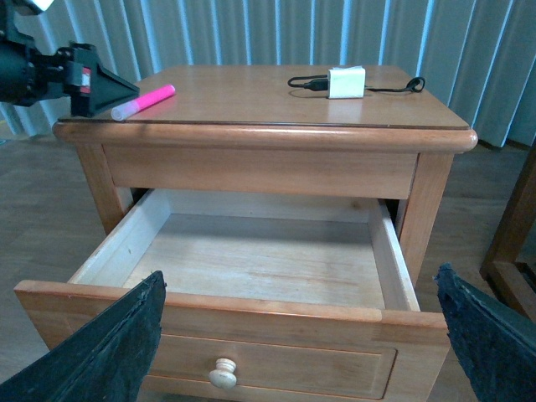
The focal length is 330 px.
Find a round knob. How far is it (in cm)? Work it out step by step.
Location: (222, 372)
Endpoints: (209, 373), (234, 373)
Size in pixels = 234 - 209 = 25 px
True size ≈ 2.2 cm
Distance from the camera = focal length · true size / size in pixels = 330 · 2.2 / 25 = 29.0 cm
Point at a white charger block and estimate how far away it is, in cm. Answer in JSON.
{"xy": [345, 82], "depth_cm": 45.1}
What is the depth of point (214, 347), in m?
0.298
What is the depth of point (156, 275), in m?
0.094
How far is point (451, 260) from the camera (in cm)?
92.6
